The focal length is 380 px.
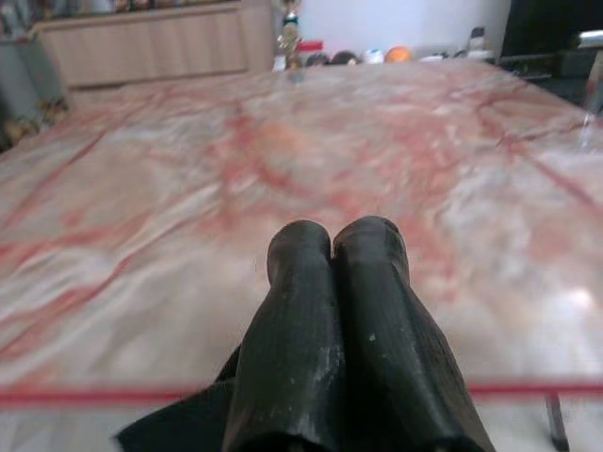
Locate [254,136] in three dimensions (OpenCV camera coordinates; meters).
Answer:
(-0.060, -0.110, 0.462)

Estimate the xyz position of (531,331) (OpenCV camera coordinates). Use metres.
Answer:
(0.118, 0.055, 0.196)

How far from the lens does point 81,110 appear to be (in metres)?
0.712

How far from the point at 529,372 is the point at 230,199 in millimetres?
248

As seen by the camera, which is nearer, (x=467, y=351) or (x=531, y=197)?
(x=467, y=351)

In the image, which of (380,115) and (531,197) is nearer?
(531,197)

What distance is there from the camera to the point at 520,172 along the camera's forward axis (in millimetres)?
341

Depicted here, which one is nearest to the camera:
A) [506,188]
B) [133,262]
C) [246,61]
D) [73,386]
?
[73,386]

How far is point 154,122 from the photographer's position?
55.5 cm

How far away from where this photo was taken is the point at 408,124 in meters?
0.460

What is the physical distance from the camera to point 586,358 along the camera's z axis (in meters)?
0.181

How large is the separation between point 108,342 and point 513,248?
25.6 centimetres

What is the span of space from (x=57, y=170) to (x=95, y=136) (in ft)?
0.390

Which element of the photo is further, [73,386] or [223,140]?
[223,140]

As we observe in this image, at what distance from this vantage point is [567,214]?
283 millimetres

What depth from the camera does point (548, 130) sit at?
424 millimetres

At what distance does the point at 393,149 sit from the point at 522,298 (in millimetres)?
225

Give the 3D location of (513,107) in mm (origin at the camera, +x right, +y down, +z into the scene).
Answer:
(277, -157, 501)

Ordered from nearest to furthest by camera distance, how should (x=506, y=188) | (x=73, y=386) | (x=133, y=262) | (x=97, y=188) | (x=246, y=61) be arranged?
(x=73, y=386), (x=133, y=262), (x=506, y=188), (x=97, y=188), (x=246, y=61)

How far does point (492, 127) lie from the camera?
0.441m

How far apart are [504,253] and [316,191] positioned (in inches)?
6.12

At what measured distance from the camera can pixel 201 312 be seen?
0.221 metres

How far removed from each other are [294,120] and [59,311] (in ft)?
1.175
